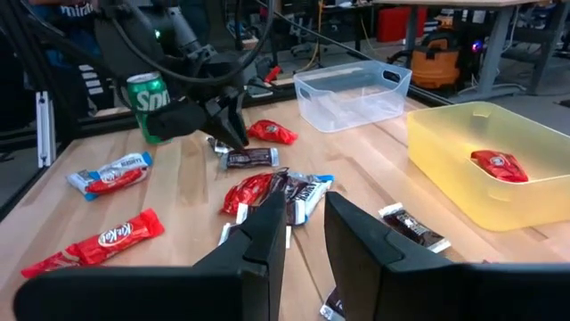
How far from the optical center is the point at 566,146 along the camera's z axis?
1.026 feet

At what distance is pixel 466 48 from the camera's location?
2816 millimetres

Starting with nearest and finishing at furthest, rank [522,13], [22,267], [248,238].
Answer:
[248,238]
[22,267]
[522,13]

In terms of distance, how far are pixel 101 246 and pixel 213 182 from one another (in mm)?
160

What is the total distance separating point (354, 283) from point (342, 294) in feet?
0.041

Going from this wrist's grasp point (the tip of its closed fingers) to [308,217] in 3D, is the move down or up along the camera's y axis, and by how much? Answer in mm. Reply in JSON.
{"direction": "down", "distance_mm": 49}

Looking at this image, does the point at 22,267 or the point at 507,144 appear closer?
the point at 22,267

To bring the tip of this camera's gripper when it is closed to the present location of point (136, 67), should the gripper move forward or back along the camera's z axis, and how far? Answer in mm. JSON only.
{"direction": "forward", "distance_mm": 179}

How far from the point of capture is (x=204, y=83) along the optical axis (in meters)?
0.342

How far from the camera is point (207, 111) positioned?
1.174 feet

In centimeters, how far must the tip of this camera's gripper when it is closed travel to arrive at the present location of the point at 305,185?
26.3

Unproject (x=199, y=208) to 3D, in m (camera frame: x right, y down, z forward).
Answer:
(-0.107, 0.063, 0.371)

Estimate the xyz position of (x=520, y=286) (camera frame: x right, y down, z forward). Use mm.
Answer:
(29, 16, 36)

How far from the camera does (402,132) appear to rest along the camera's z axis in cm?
49.7

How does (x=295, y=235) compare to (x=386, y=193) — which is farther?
(x=386, y=193)

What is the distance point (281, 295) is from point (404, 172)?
9.47 inches

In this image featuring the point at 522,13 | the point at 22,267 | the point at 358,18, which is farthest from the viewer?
the point at 358,18

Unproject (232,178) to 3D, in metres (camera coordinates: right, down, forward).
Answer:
(-0.075, 0.029, 0.422)

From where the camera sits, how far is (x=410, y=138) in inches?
15.85

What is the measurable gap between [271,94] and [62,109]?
0.434 m

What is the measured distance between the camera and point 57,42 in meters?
0.526

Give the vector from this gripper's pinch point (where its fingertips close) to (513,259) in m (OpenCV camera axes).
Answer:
(0.199, 0.073, 0.152)

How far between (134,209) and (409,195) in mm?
351

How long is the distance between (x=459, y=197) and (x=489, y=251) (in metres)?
0.066

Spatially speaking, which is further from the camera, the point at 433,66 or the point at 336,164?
the point at 433,66

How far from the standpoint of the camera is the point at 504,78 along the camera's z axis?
293.2cm

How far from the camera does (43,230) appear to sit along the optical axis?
1.178ft
